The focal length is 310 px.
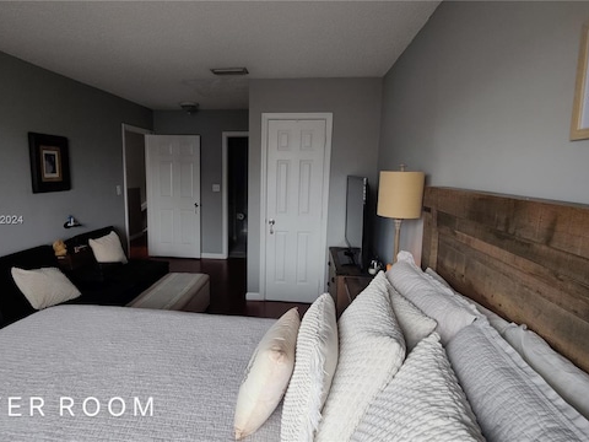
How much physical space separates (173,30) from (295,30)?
2.78 feet

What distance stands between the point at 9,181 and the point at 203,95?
235cm

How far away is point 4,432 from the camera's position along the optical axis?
0.87 metres

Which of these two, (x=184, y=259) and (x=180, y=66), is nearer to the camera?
(x=180, y=66)

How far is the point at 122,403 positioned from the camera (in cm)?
104

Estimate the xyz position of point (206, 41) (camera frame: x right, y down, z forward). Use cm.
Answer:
(-67, -135, 228)

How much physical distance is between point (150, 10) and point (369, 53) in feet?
5.61

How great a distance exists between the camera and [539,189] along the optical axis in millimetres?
1065

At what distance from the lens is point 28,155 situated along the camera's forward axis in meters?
2.59

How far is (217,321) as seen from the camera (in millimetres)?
1660

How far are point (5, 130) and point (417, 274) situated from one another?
3282 mm

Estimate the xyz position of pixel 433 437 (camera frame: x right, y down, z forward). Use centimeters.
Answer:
(26, 42, 64)

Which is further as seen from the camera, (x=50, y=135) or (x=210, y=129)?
(x=210, y=129)

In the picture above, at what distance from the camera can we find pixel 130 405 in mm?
1035

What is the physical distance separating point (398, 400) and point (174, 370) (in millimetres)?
881

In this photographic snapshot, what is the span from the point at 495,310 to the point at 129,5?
2.39m

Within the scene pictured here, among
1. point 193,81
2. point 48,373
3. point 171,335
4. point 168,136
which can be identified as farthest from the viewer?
point 168,136

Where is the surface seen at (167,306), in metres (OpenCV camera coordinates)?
(-1.03, 0.68, 2.39)

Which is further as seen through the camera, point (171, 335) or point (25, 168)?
point (25, 168)

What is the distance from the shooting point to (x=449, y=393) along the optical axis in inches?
29.4

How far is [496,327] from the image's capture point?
1051 millimetres

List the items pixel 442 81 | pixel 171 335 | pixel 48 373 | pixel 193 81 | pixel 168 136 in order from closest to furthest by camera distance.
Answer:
1. pixel 48 373
2. pixel 171 335
3. pixel 442 81
4. pixel 193 81
5. pixel 168 136

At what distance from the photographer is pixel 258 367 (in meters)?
0.96
